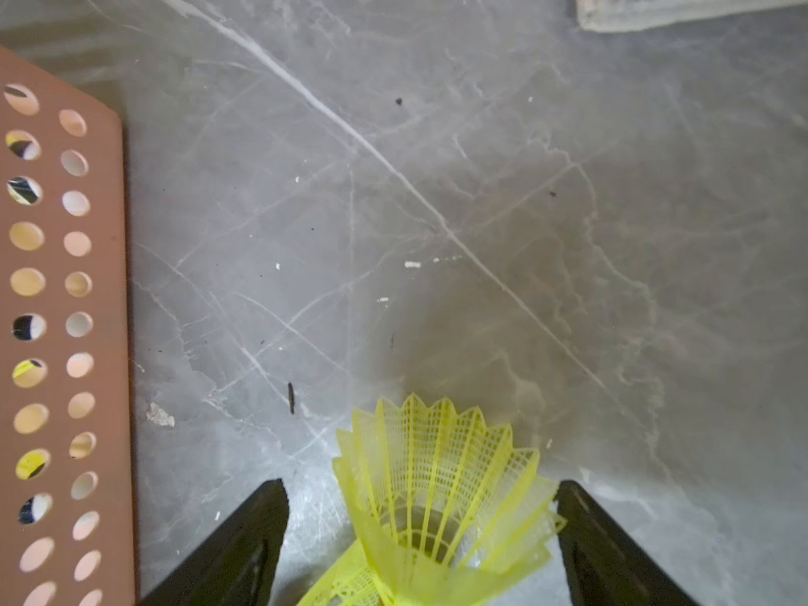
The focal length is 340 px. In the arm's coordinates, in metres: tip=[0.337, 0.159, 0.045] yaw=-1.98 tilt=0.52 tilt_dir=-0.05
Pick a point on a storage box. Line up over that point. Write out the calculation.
Storage box: at (107, 314)
Spot straight below the gripper: (433, 449)
Gap right in the image ~ -0.138 m
Gap up in the image ~ 0.048 m
Image right, in the arm's axes = (cos(yaw), sin(yaw)) = (cos(-1.98), sin(-1.98)) = (-0.398, -0.917)
Image up, in the arm's axes = (-sin(yaw), cos(yaw)) = (0.917, -0.398)
Move = gap right * image right + gap up * image up = -0.138 * (-0.398, -0.917) + 0.048 * (0.917, -0.398) = (0.099, 0.107) m
Target = tip + move = (0.337, 0.159) + (0.099, 0.107) = (0.436, 0.266) m
Length of the move = sqrt(0.099**2 + 0.107**2) = 0.146 m
Lined up to begin with (within 0.02 m)? 0.146 >= 0.02, so no
